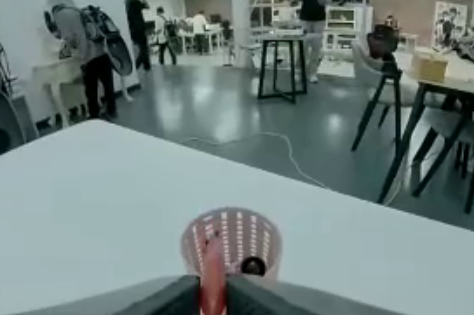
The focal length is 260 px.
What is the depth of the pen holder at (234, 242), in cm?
22.6
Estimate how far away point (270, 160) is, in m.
1.912
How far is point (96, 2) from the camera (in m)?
3.138
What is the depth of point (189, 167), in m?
0.511
